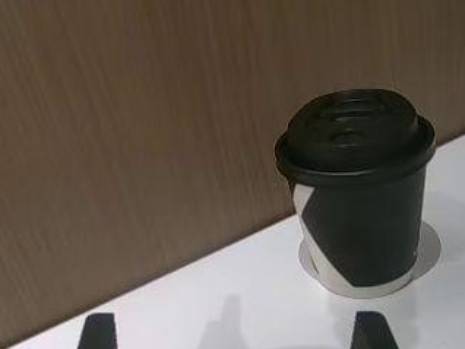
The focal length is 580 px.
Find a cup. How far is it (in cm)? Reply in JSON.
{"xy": [356, 148], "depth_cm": 29.6}
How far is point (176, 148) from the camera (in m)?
0.39
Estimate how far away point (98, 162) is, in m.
0.37
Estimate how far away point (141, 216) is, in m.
0.40
